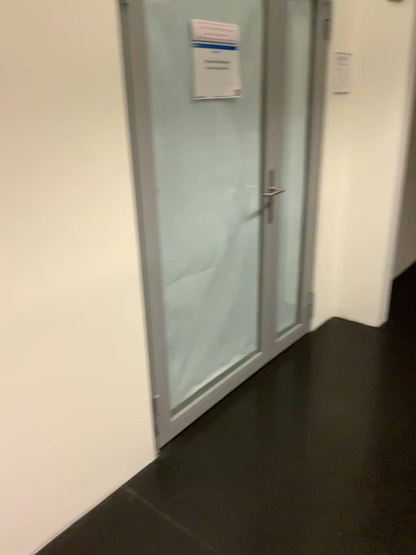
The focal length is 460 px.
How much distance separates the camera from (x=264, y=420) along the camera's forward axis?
2275 millimetres

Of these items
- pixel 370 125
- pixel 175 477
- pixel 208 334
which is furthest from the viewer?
pixel 370 125

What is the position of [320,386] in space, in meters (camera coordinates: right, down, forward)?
(0.62, 0.62, 2.53)

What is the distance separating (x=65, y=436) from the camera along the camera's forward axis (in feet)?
5.36

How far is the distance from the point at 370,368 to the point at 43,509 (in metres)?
1.87

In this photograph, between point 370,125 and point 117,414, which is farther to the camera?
point 370,125

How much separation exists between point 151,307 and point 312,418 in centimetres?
102

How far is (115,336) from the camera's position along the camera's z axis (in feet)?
5.73

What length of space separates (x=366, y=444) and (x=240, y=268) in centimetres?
101

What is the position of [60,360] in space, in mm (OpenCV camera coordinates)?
(-491, 297, 1554)

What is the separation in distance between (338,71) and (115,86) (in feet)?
5.39

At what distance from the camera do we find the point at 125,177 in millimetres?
1671

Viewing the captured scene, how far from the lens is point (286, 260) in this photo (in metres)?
2.83

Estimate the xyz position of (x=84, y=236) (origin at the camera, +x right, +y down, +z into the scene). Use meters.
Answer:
(-0.40, -0.12, 1.53)

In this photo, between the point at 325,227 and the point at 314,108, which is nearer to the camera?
the point at 314,108

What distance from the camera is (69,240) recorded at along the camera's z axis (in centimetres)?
148

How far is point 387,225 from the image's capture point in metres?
3.02

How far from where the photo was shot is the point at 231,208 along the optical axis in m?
2.21

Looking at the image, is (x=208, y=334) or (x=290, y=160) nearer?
(x=208, y=334)

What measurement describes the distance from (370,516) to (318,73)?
2154 mm

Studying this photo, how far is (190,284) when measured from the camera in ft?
6.98

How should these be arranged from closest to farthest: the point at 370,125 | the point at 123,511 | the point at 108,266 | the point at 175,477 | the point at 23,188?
the point at 23,188, the point at 108,266, the point at 123,511, the point at 175,477, the point at 370,125

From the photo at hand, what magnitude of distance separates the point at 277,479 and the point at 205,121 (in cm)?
154
